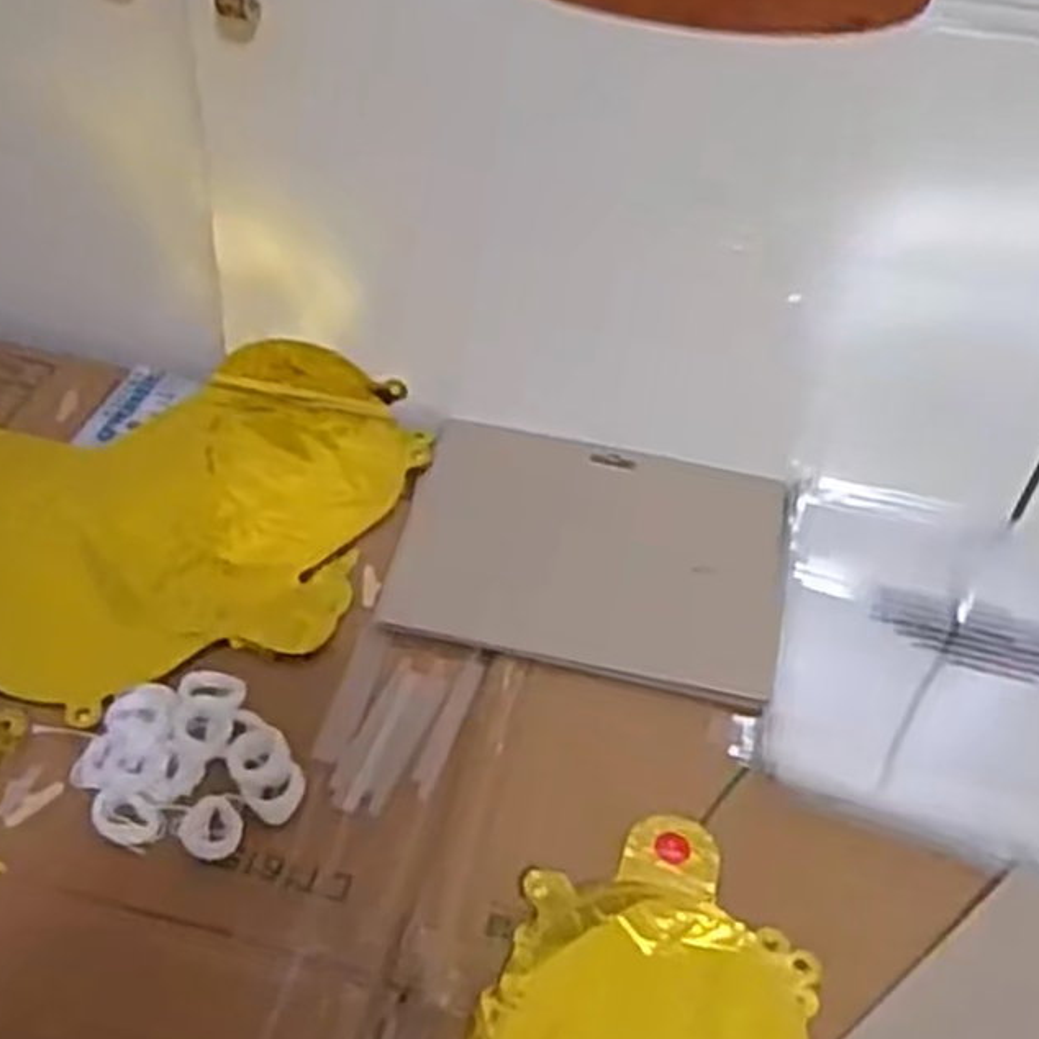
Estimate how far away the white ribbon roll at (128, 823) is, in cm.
51.9
